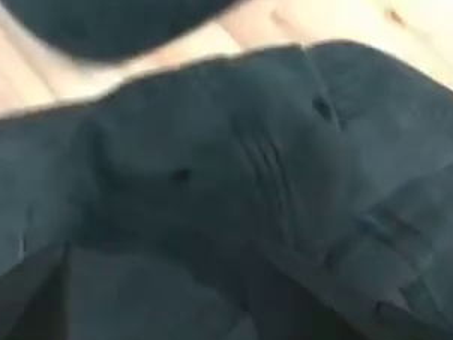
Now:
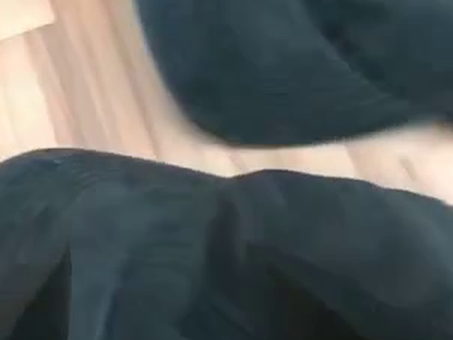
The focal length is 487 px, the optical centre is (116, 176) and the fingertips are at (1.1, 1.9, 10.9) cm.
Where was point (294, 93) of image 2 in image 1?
out of view
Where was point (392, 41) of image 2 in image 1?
out of view
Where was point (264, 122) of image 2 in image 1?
[132, 30]
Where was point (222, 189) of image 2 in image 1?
[92, 113]
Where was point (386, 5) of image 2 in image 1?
out of view
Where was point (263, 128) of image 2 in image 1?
[134, 36]
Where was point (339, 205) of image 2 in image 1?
[193, 92]
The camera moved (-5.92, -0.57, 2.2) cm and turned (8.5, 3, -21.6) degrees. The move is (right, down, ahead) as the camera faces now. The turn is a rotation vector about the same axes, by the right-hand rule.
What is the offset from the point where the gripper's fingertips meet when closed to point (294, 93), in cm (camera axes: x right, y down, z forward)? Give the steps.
In image 1: out of view, so can't triangulate
Estimated depth ~ 24.1 cm
Right of the camera = (x - centre x) * depth / focal length = (294 - 116) * 24.1 / 487 = 8.8 cm
Down from the camera = (y - centre y) * depth / focal length = (93 - 176) * 24.1 / 487 = -4.1 cm
Offset = (right, down, depth) - fingertips = (8.8, -4.1, 24.1) - (1.1, 1.9, 10.9) = (7.7, -6.0, 13.2) cm
Would closing now pinch that exact spot? no
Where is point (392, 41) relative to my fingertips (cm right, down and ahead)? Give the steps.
In image 1: out of view, so can't triangulate
Estimated depth ~ 22.1 cm
Right of the camera = (x - centre x) * depth / focal length = (392 - 116) * 22.1 / 487 = 12.5 cm
Down from the camera = (y - centre y) * depth / focal length = (41 - 176) * 22.1 / 487 = -6.1 cm
Offset = (right, down, depth) - fingertips = (12.5, -6.1, 22.1) - (1.1, 1.9, 10.9) = (11.4, -8.0, 11.2) cm
Would closing now pinch that exact spot? no
